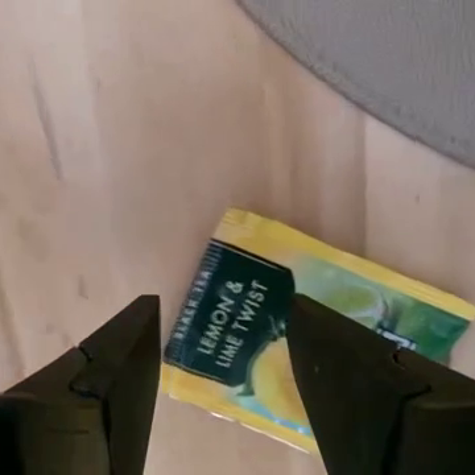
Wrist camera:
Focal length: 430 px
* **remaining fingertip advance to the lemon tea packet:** 1.6 centimetres
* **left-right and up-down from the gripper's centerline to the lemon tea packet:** 1.3 centimetres to the right, 0.8 centimetres up
